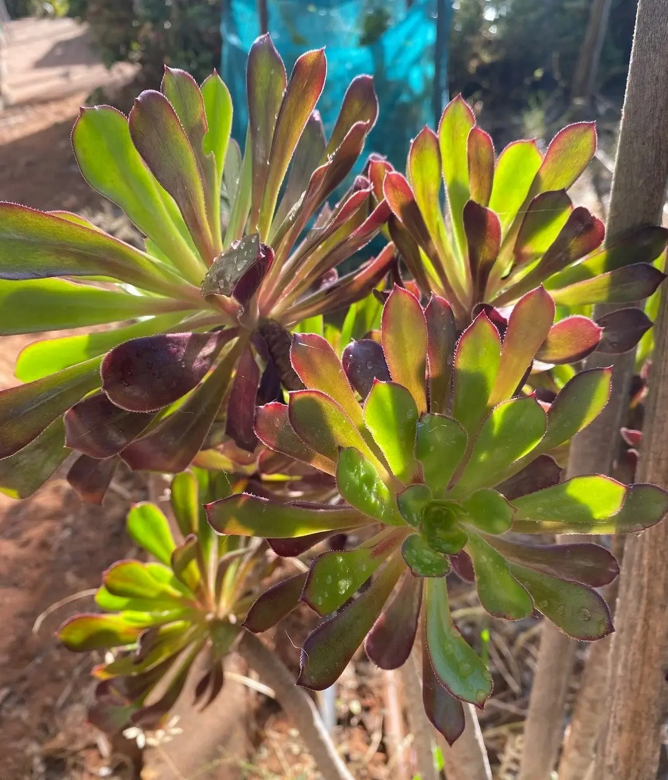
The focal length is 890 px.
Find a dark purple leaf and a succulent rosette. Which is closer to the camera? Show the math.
Dark purple leaf: pixel (160, 367), depth ≈ 33.0 cm
Succulent rosette: pixel (169, 609), depth ≈ 52.6 cm
Depths: 33.0 < 52.6
Answer: dark purple leaf
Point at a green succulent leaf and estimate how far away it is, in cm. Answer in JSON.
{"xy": [263, 113], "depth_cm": 39.1}
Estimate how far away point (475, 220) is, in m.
0.36
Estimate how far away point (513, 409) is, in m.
0.31
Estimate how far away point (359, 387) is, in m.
0.34
